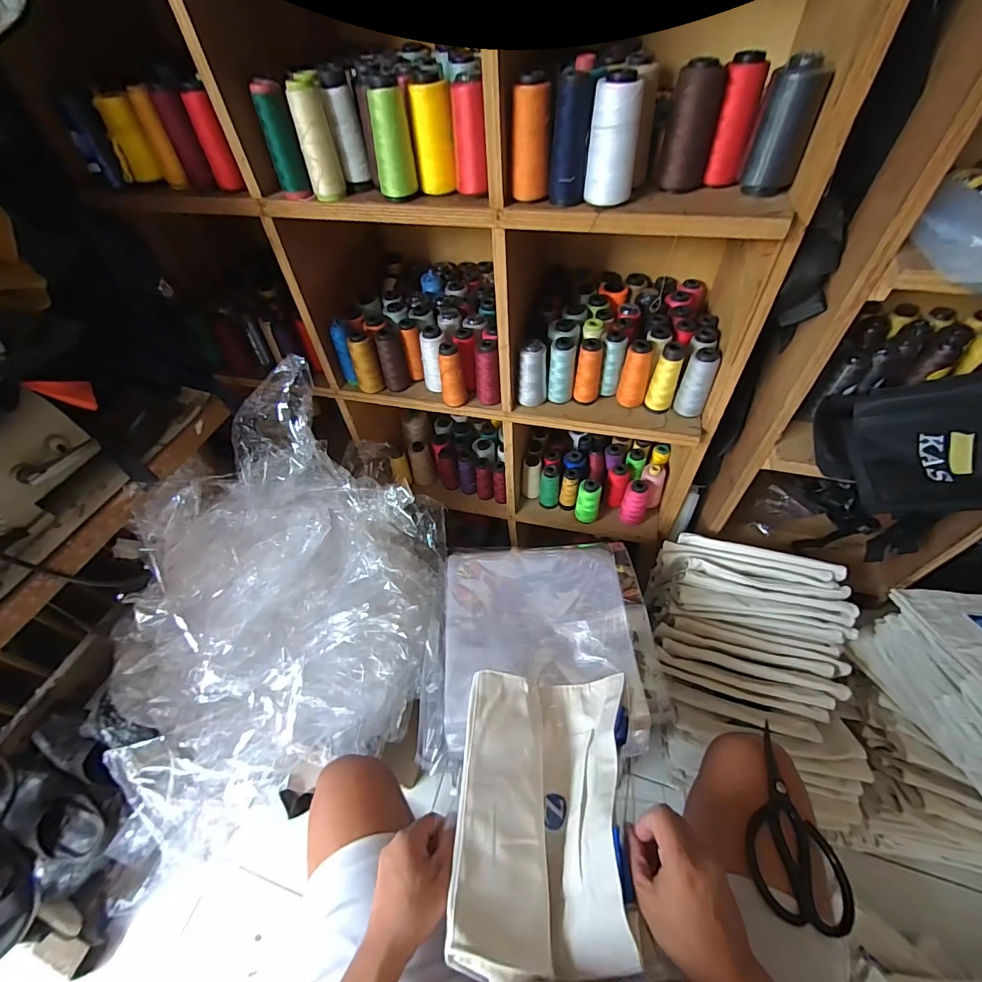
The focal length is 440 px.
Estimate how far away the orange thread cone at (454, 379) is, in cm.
76.0
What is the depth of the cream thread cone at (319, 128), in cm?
54.9
